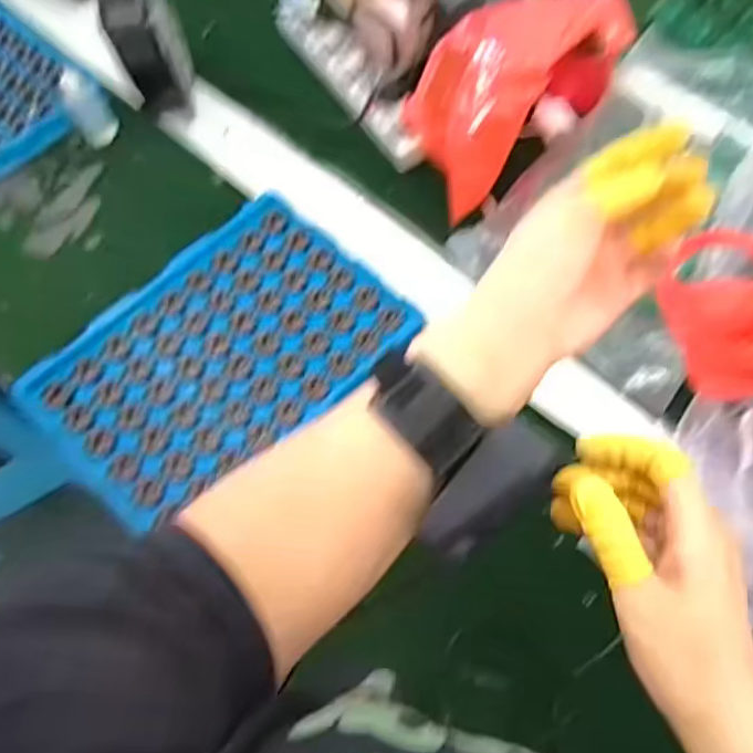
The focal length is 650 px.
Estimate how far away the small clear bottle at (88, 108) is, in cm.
82.8
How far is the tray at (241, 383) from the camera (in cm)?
71.8
